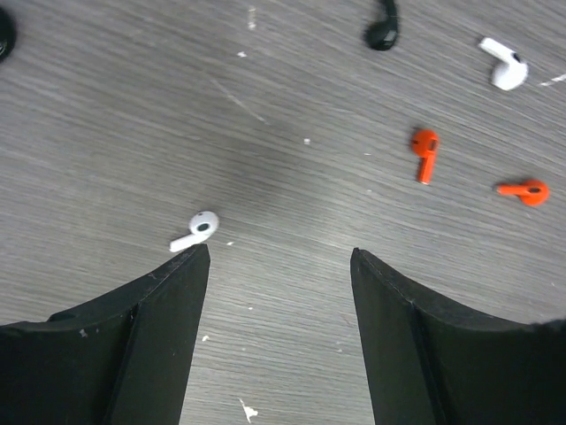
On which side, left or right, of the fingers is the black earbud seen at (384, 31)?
Right.
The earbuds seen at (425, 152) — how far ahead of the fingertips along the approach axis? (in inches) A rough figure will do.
3 in.
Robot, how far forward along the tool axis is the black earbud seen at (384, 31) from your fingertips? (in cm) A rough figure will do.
10 cm.
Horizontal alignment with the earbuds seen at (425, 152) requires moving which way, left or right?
Right.
